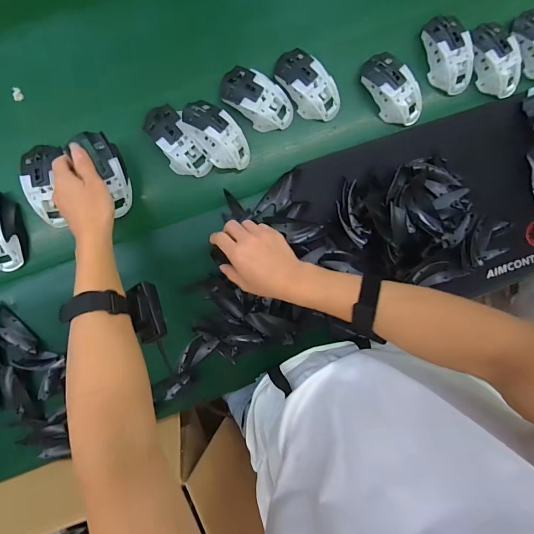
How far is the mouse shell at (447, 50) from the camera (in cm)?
52.0
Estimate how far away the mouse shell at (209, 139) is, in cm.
49.2
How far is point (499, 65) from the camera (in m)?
0.510
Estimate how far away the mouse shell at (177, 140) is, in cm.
50.1
